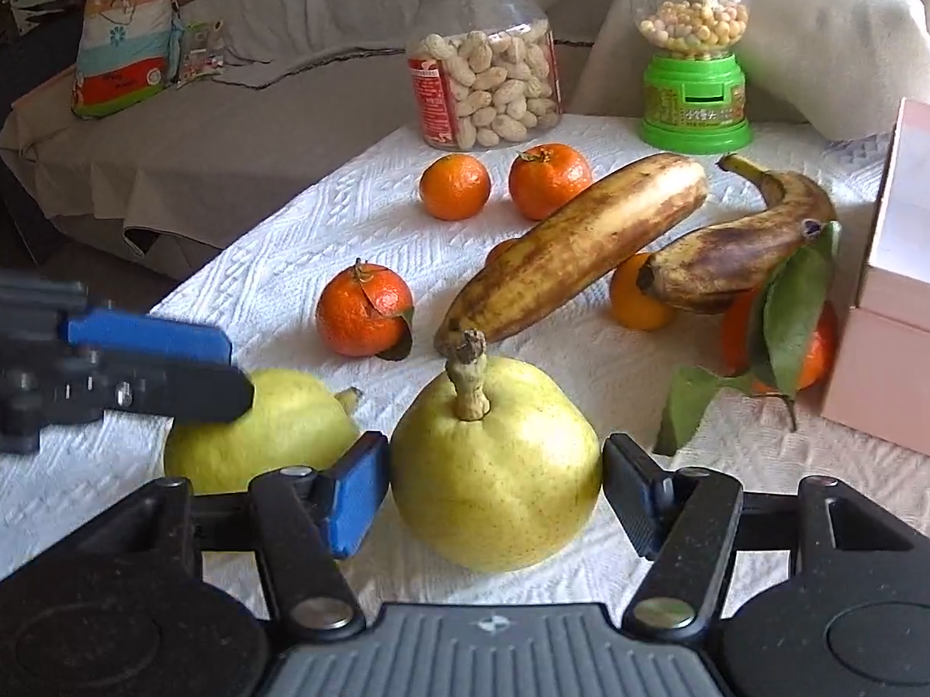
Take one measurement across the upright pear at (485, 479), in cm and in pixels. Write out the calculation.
True size ~ 4.7 cm
Endpoints: (426, 546), (562, 392)
Size in pixels = sqrt((562 - 426)**2 + (546 - 392)**2) = 205 px
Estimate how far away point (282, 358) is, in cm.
27.1
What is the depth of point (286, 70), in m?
1.313
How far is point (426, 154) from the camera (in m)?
0.455
